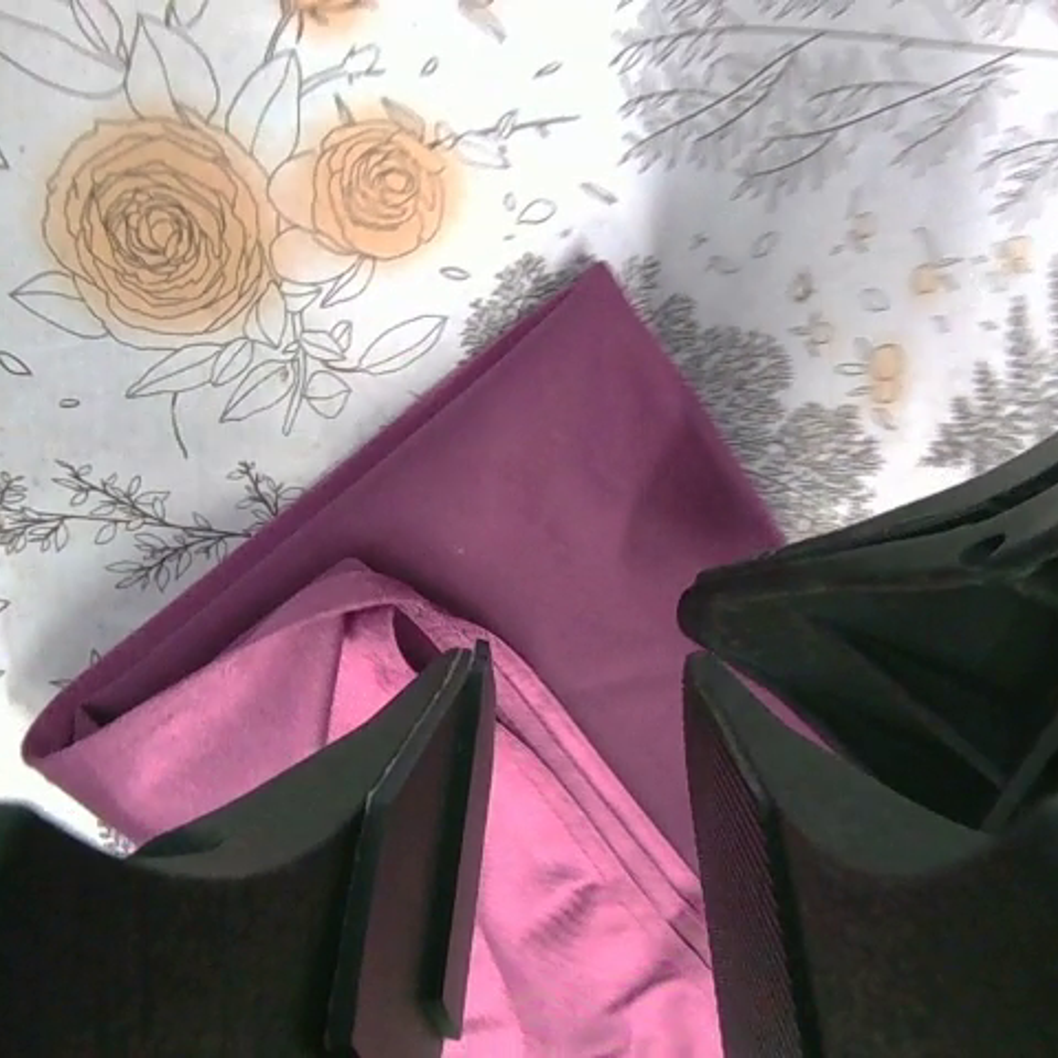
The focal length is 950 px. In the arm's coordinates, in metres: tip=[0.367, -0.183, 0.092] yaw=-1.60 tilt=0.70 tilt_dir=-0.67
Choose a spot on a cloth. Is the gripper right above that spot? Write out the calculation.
Cloth: at (587, 968)
Going straight down, the gripper lands at: (433, 525)
Gap right in the picture ≈ 0.037 m
Gap up in the picture ≈ -0.135 m
Picture right, in the arm's axes = (cos(yaw), sin(yaw)) = (cos(-1.60), sin(-1.60)) = (-0.029, -1.000)
Picture up, in the arm's axes = (-sin(yaw), cos(yaw)) = (1.000, -0.029)
Move = gap right · picture right + gap up · picture up = 0.037 · (-0.029, -1.000) + (-0.135) · (1.000, -0.029) = (-0.136, -0.033) m
Target = tip + move = (0.367, -0.183) + (-0.136, -0.033) = (0.231, -0.216) m
Distance to move = √((-0.136)² + (-0.033)²) = 0.140 m
Lined up (within 0.02 m)? 0.140 ≥ 0.02, so no
